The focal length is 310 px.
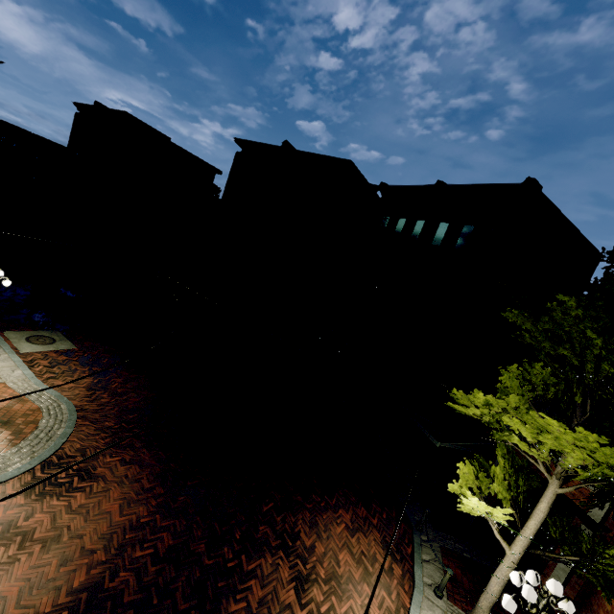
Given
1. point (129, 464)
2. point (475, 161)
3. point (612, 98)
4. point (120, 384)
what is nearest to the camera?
point (129, 464)

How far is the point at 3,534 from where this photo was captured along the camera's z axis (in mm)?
6586

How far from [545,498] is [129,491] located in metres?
11.1

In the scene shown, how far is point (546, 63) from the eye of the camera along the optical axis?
212 ft

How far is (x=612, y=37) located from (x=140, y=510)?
96.2m

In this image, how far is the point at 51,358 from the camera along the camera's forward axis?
13.0m

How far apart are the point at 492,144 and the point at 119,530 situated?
94147 mm

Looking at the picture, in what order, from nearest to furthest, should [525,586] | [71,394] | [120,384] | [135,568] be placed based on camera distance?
[525,586], [135,568], [71,394], [120,384]

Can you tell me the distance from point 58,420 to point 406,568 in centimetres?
1196

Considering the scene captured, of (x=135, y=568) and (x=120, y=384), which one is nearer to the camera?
(x=135, y=568)

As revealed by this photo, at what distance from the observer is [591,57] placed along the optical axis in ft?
196

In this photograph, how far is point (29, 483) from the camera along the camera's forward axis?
7.82 m

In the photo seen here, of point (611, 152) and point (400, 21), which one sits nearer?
point (611, 152)

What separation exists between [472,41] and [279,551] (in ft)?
328

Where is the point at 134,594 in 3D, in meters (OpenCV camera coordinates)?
(-3.60, 6.01, 6.42)

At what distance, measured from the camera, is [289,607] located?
23.7ft

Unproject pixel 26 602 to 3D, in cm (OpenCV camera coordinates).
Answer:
(-522, 551, 571)

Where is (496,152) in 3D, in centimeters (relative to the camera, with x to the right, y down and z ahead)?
(4559, -3728, 7388)

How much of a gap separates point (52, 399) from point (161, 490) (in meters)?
5.42

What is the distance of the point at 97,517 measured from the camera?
25.0 ft

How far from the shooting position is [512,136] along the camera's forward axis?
234 ft

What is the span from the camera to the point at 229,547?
8.09 m

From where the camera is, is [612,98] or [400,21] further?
[400,21]
